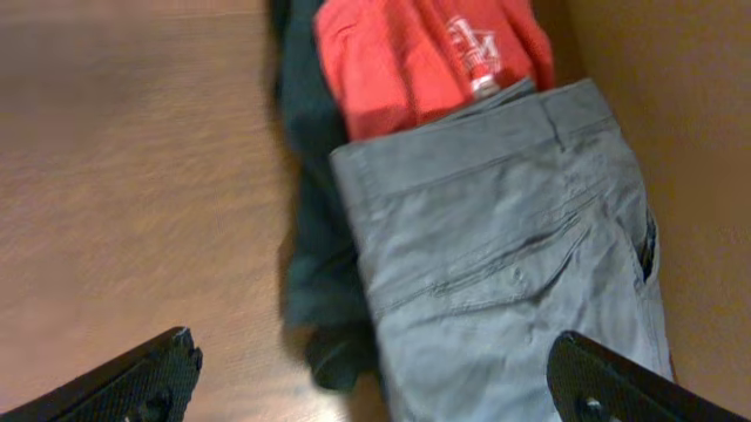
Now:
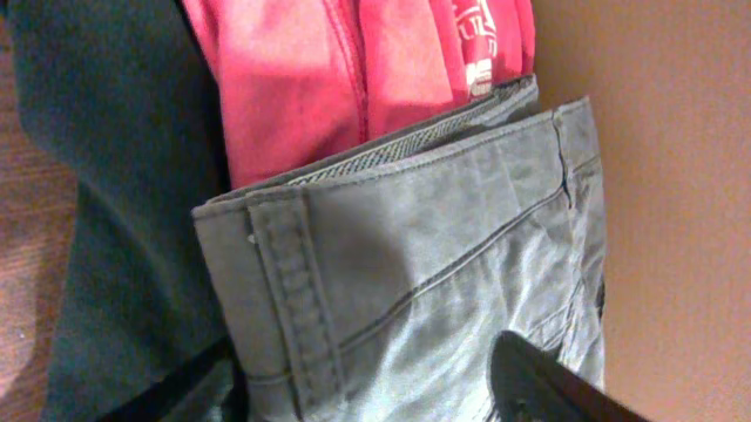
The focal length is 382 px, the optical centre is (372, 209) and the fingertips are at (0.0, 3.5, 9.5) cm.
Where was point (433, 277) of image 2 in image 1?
[438, 179]
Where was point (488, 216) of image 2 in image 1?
[480, 154]
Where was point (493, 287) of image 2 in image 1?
[482, 188]
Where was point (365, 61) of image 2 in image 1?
[410, 94]
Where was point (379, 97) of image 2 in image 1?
[419, 109]
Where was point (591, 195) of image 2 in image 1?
[601, 145]
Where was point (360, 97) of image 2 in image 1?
[410, 110]
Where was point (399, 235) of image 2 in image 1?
[413, 160]
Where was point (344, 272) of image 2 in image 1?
[390, 169]
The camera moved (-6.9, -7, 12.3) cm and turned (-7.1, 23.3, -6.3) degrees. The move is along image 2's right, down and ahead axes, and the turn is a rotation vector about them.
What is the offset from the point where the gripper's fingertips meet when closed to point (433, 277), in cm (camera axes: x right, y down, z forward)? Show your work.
Same point in image 1: (438, 179)
Lens distortion: small
Corrected for the turn = (438, 179) rotated by (7.1, -23.3, 6.3) degrees = (286, 128)
Shift in y = 128 - 277 = -149 px
Pixels from centre = 128 - 209 = -81 px
Depth = (focal length × move down - pixels from centre × move ahead) / shift = (382 × (-7) - (-81) × 12.3) / (-149) = (-2674 - (-996.3)) / (-149) = -1677.7 / (-149) = 11.3 cm
Right of the camera = (x - centre x) × depth / focal length = (433 - 372) × 11.3 / 382 = 1.8 cm
Down from the camera = (y - centre y) × depth / focal length = (277 - 209) × 11.3 / 382 = 2.0 cm
Offset = (right, down, depth) - fingertips = (1.8, 2.0, 11.3) - (0.0, 3.5, 9.5) = (1.8, -1.5, 1.8) cm
Would the fingertips close on that exact spot? no
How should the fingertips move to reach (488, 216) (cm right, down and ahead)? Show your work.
Same point in image 1: (480, 154)
Lens distortion: small
Corrected for the turn = (480, 154) rotated by (7.1, -23.3, 6.3) degrees = (330, 110)
Shift in x = 330 - 488 = -158 px
Pixels from centre = 330 - 372 = -42 px
Depth = (focal length × move right - pixels from centre × move ahead) / shift = (382 × (-6.9) - (-42) × 12.3) / (-158) = (-2635.8 - (-516.6)) / (-158) = -2119.2 / (-158) = 13.4 cm
Right of the camera = (x - centre x) × depth / focal length = (488 - 372) × 13.4 / 382 = 4.1 cm
Down from the camera = (y - centre y) × depth / focal length = (216 - 209) × 13.4 / 382 = 0.2 cm
Offset = (right, down, depth) - fingertips = (4.1, 0.2, 13.4) - (0.0, 3.5, 9.5) = (4.1, -3.3, 3.9) cm
Would the fingertips close on that exact spot? no
